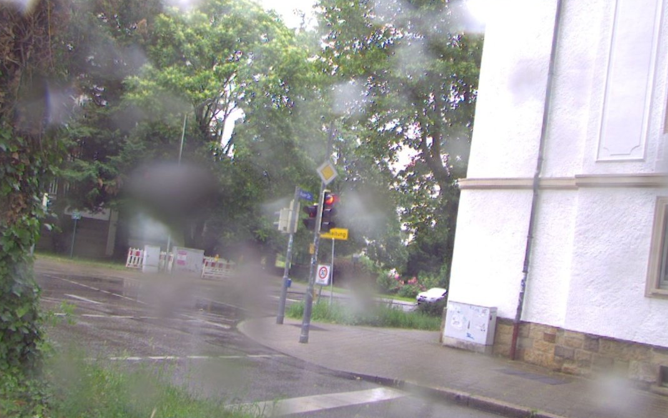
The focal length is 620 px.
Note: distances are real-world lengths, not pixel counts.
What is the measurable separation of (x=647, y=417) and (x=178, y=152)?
29662 millimetres

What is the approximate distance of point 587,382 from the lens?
1169cm

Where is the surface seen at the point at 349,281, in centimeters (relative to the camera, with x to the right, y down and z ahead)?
(139, 628, 5487)

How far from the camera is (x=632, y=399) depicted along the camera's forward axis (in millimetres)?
10192

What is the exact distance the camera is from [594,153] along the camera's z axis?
12.7 m

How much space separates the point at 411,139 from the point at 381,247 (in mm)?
45565

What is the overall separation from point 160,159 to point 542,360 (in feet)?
83.8

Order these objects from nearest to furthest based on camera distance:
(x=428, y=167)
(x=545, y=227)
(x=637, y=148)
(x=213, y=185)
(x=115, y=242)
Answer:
(x=637, y=148) < (x=545, y=227) < (x=428, y=167) < (x=213, y=185) < (x=115, y=242)

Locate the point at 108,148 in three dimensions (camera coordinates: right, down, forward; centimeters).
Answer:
(-1222, -313, 3324)

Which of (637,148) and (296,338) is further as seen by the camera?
(296,338)

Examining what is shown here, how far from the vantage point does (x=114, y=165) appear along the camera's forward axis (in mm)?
32406

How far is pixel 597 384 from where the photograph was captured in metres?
11.5

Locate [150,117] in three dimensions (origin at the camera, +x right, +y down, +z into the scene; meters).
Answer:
(-10.64, -5.09, 35.76)

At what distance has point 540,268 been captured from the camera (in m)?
13.4

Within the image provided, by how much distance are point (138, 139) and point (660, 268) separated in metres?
27.7

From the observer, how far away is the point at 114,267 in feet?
102

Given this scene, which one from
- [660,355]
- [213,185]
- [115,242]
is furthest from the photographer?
[115,242]

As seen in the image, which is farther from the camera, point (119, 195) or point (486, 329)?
point (119, 195)

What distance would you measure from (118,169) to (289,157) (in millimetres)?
9413

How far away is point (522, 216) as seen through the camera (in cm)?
1397

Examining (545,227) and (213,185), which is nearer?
(545,227)

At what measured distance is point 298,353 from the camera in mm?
11495

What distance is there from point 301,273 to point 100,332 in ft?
155
